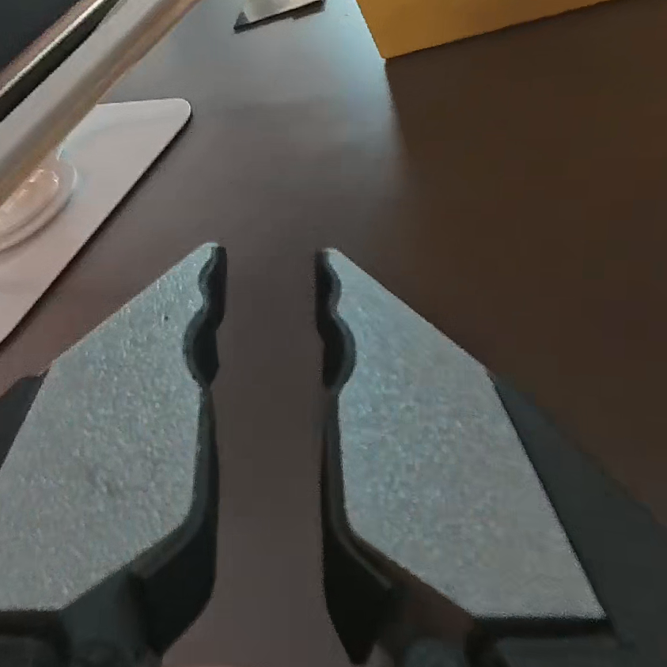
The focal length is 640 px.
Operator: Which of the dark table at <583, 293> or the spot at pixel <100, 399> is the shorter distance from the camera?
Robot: the spot at pixel <100, 399>
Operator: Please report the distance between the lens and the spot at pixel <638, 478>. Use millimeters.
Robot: 178 millimeters
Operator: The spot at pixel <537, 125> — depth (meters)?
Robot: 0.281 meters
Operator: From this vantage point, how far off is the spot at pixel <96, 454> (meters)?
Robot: 0.080 meters
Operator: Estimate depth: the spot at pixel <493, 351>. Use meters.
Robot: 0.218 meters
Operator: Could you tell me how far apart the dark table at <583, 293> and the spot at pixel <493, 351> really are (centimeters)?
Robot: 3.6 centimeters
